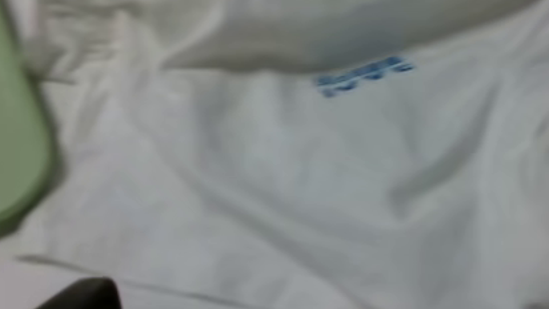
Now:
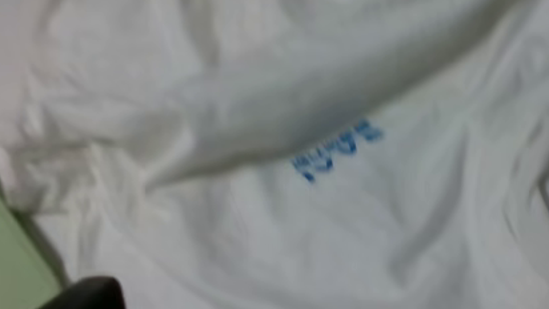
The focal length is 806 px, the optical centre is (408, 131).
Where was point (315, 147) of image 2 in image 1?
[341, 71]
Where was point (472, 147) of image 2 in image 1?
[501, 98]
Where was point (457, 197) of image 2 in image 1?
[475, 143]
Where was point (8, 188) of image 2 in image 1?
[27, 39]
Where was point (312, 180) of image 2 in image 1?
[331, 97]
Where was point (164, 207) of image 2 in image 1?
[176, 92]
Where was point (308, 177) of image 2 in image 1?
[328, 94]
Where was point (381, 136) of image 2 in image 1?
[411, 70]
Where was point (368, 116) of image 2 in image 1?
[401, 53]
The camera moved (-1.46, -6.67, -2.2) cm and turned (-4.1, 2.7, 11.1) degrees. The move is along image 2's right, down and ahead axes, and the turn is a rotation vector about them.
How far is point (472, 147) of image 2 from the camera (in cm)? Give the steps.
Same point in image 1: (501, 98)
Lens distortion: small
With the camera's turn undone = (501, 98) rotated by (4.1, -2.7, -11.1) degrees = (450, 27)
Shift in y = 27 - 147 = -120 px
Pixels from centre = 27 - 131 = -104 px
Depth = (focal length · move down - pixels from centre · move ahead) / shift = (806 · (-6.67) - (-104) · (-2.2)) / (-120) = (-5376.02 - 228.8) / (-120) = -5604.82 / (-120) = 46.7 cm
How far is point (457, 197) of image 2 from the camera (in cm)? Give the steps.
Same point in image 1: (475, 143)
Lens distortion: small
With the camera's turn undone = (475, 143) rotated by (4.1, -2.7, -11.1) degrees = (433, 76)
Shift in y = 76 - 197 = -121 px
Pixels from centre = 76 - 131 = -55 px
Depth = (focal length · move down - pixels from centre · move ahead) / shift = (806 · (-6.67) - (-55) · (-2.2)) / (-121) = (-5376.02 - 121) / (-121) = -5497.02 / (-121) = 45.4 cm
